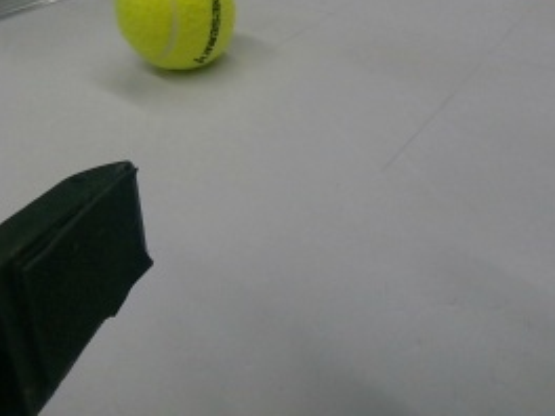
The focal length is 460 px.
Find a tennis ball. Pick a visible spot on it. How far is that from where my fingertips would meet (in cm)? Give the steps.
Where the fingertips would meet: at (362, 198), depth ≈ 11.2 cm
Tennis ball: at (175, 3), depth ≈ 23.4 cm
Ahead = object depth - fingertip depth = 23.4 - 11.2 = 12.2 cm
Right of the fingertips ≈ -8.6 cm
Down from the fingertips ≈ -9.2 cm
Distance = √(ahead² + right² + down²) = √(12.2² + (-8.6)² + (-9.2)²) = 17.5 cm
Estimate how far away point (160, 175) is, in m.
0.201
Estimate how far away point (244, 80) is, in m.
0.263
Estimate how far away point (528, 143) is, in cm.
21.5
